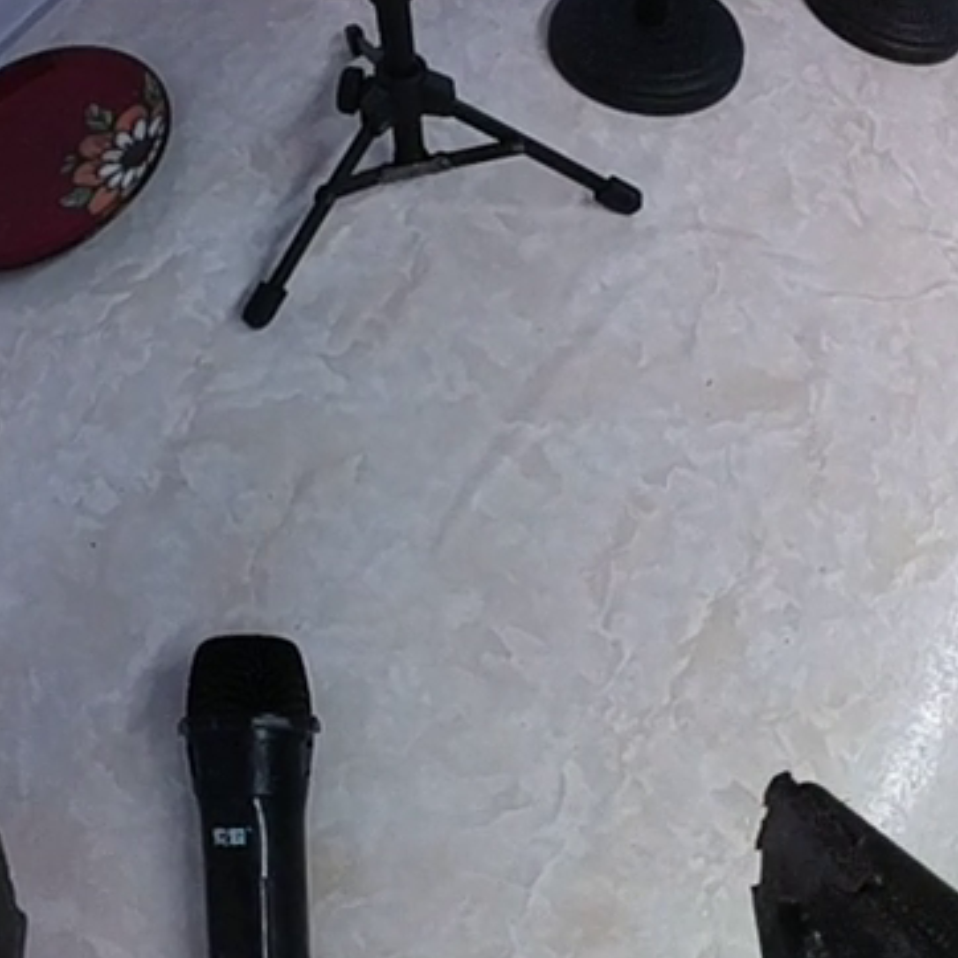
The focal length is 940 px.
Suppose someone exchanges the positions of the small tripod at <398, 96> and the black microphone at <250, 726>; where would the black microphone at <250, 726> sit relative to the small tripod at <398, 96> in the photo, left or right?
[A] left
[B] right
[B] right
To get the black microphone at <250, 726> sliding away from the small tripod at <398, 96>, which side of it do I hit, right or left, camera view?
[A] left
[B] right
[B] right
